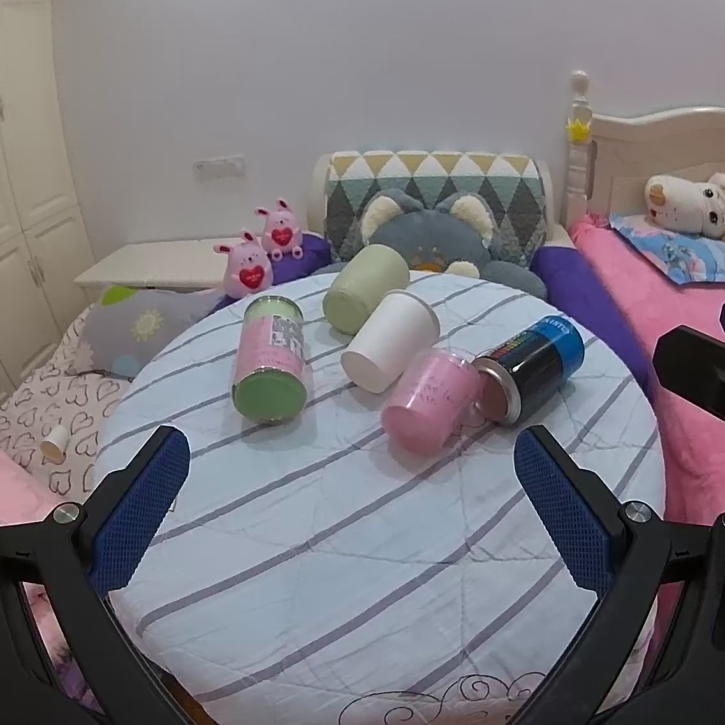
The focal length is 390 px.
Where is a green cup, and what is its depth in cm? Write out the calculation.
Location: (377, 271)
Edges: (327, 320), (399, 254)
Size in the image = √((399 − 327)² + (320 − 254)²) = 98 px
Actual size ≈ 12.1 cm
Distance = focal length × actual size ÷ size in the image = 390 × 12.1 ÷ 98 = 48.2 cm
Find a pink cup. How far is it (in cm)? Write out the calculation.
Location: (440, 380)
Edges: (399, 444), (463, 352)
Size in the image = √((463 − 399)² + (444 − 352)²) = 112 px
Actual size ≈ 9.0 cm
Distance = focal length × actual size ÷ size in the image = 390 × 9.0 ÷ 112 = 31.3 cm
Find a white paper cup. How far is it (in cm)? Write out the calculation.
Location: (402, 326)
Edges: (359, 387), (423, 300)
Size in the image = √((423 − 359)² + (387 − 300)²) = 108 px
Actual size ≈ 10.4 cm
Distance = focal length × actual size ÷ size in the image = 390 × 10.4 ÷ 108 = 37.6 cm
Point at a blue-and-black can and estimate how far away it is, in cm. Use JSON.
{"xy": [522, 372], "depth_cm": 29.4}
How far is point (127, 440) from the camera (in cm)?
32.4
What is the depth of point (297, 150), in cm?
132.3
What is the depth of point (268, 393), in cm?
32.4
